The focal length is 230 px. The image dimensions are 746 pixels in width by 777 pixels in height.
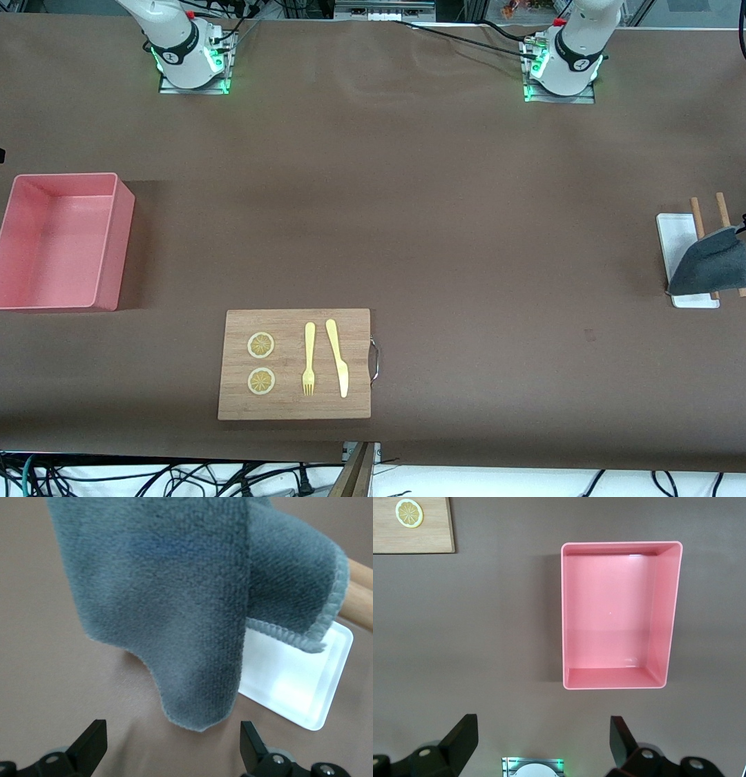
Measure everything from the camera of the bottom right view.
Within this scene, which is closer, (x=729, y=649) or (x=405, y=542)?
(x=405, y=542)

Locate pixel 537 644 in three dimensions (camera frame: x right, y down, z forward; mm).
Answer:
(-64, 18, 602)

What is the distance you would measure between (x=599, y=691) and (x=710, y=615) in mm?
351

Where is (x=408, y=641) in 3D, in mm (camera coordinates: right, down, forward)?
(-410, 9, 603)

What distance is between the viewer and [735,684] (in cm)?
62.3

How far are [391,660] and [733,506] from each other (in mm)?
936

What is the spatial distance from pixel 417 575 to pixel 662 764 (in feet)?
2.109

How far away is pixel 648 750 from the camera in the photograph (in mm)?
105

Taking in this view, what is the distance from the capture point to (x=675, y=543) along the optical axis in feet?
1.436

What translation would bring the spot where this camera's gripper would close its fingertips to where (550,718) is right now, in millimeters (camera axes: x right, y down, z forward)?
(-20, 177, 500)

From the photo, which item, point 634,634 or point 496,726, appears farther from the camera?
point 496,726

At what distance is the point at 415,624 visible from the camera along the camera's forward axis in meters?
0.589

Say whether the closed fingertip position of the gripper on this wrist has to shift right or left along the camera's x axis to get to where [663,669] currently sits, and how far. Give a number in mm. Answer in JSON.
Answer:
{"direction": "right", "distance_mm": 249}

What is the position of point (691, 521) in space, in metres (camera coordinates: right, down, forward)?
(0.300, -0.268, 0.514)

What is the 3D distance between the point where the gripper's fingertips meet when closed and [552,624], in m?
0.433

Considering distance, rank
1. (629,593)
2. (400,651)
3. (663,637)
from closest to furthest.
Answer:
(663,637) → (629,593) → (400,651)

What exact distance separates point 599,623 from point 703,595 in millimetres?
265

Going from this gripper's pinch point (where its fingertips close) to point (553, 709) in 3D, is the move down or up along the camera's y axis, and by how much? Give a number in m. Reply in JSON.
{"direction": "down", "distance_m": 0.151}

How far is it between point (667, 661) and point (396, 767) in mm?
510

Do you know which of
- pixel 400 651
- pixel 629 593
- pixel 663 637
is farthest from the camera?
pixel 400 651

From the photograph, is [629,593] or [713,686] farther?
[713,686]

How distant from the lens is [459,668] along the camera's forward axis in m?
0.622

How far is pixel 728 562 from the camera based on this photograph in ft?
1.761

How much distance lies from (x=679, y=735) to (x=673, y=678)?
19.5 centimetres

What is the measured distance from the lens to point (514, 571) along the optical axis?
55.0 cm

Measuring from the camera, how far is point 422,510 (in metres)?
0.503

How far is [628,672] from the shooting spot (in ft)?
1.934
